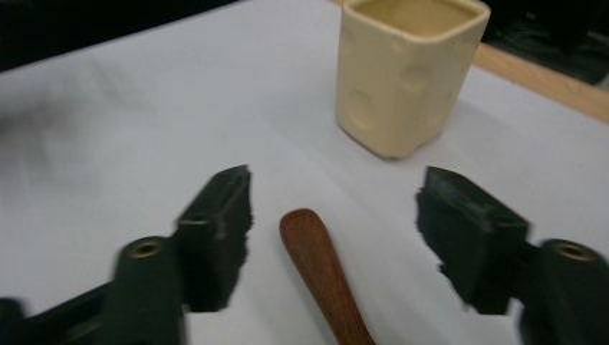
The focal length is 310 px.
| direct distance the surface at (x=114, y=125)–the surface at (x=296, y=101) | 18.4 cm |
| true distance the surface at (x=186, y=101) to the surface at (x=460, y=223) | 31.3 cm |
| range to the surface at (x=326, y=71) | 36.2 cm |
